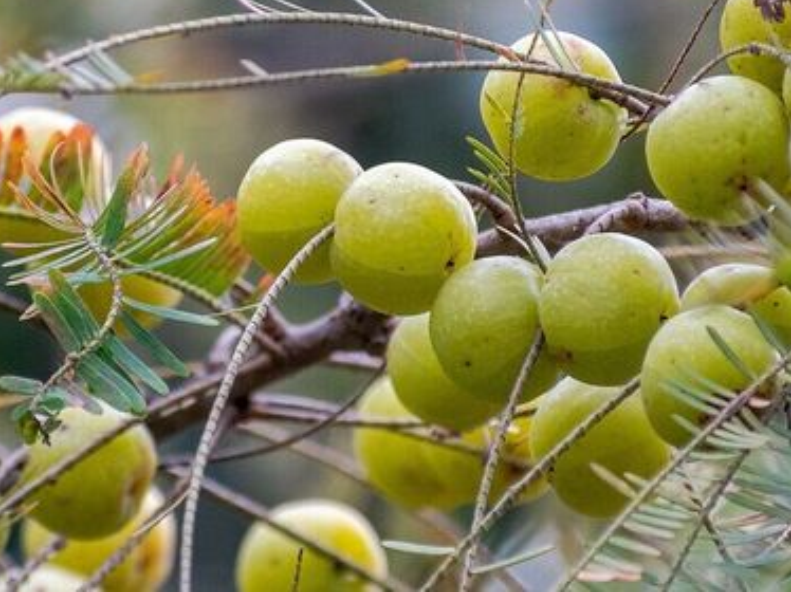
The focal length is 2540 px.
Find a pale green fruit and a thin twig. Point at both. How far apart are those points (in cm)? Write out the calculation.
Pale green fruit: pixel (722, 149), depth ≈ 48.5 cm
Thin twig: pixel (498, 453), depth ≈ 47.2 cm
Difference in the image plane ≈ 7.1 cm
Depth difference = 48.5 − 47.2 = 1.3 cm
Distance = √(difference in the image plane² + depth difference²) = √(7.1² + 1.3²) = 7.2 cm
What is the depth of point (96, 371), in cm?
50.7
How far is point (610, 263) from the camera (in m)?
0.497
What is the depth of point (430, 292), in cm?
51.7
